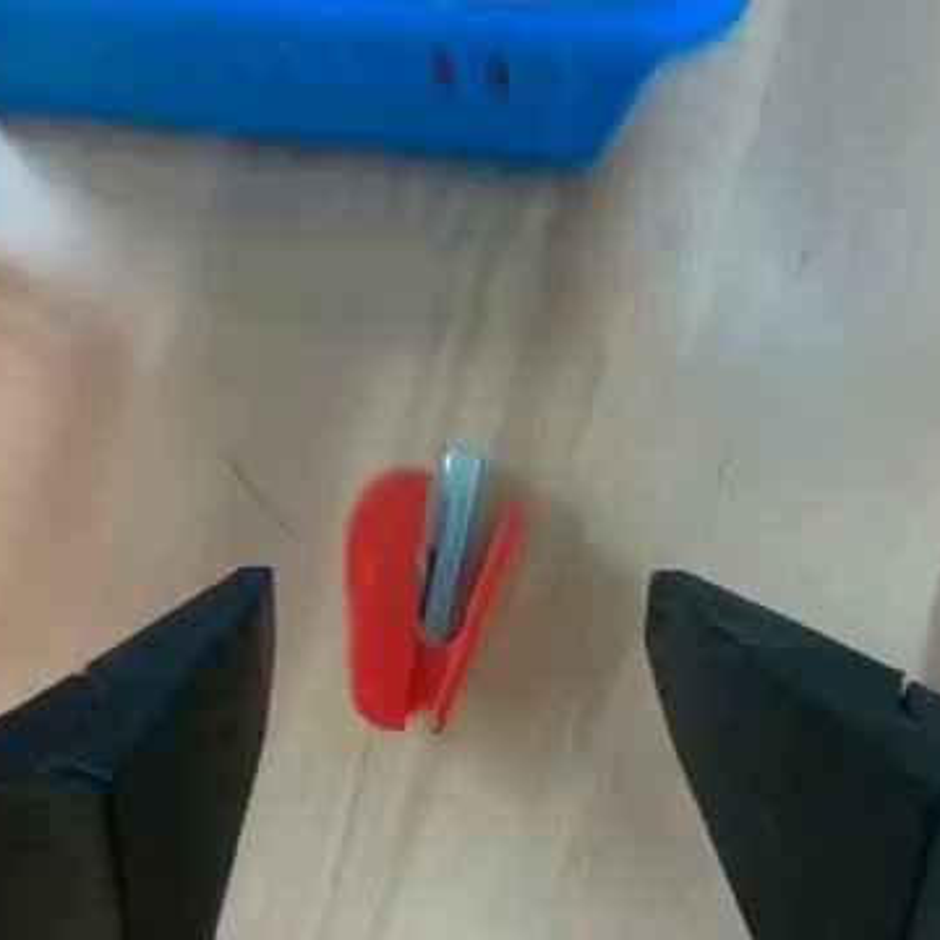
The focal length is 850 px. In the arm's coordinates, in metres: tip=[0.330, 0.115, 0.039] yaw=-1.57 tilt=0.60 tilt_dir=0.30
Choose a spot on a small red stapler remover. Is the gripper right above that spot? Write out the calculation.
Small red stapler remover: pixel (426, 557)
Going straight down, the gripper lands at: (489, 634)
Offset right in the picture ~ -0.010 m
Offset up in the picture ~ 0.013 m
Picture right, in the arm's axes = (cos(yaw), sin(yaw)) = (cos(-1.57), sin(-1.57)) = (0.001, -1.000)
Picture up, in the arm's axes = (-sin(yaw), cos(yaw)) = (1.000, 0.001)
Move = offset right * picture right + offset up * picture up = -0.010 * (0.001, -1.000) + 0.013 * (1.000, 0.001) = (0.013, 0.010) m
Target = tip + move = (0.330, 0.115) + (0.013, 0.010) = (0.343, 0.125) m
Distance to move = sqrt(0.013**2 + 0.010**2) = 0.016 m
Lined up (within 0.02 m)? 0.016 < 0.02, so yes
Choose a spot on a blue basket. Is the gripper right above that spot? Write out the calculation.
Blue basket: pixel (492, 79)
Going straight down, the gripper lands at: (489, 634)
Offset right in the picture ~ 0.006 m
Offset up in the picture ~ 0.067 m
Picture right, in the arm's axes = (cos(yaw), sin(yaw)) = (cos(-1.57), sin(-1.57)) = (0.001, -1.000)
Picture up, in the arm's axes = (-sin(yaw), cos(yaw)) = (1.000, 0.001)
Move = offset right * picture right + offset up * picture up = 0.006 * (0.001, -1.000) + 0.067 * (1.000, 0.001) = (0.067, -0.006) m
Target = tip + move = (0.330, 0.115) + (0.067, -0.006) = (0.397, 0.109) m
Distance to move = sqrt(0.067**2 + (-0.006)**2) = 0.067 m
Lined up (within 0.02 m)? 0.067 >= 0.02, so no
